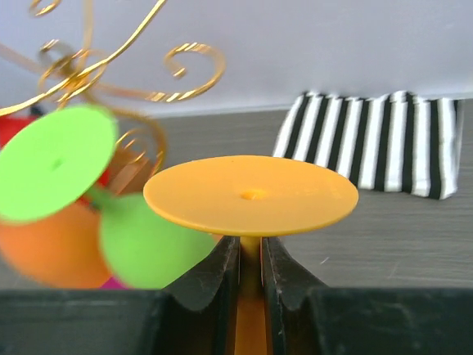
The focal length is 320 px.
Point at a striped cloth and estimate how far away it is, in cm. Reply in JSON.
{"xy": [394, 142], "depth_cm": 52.4}
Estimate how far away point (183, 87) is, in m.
0.658
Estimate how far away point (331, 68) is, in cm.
57.4
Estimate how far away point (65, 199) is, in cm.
15.1
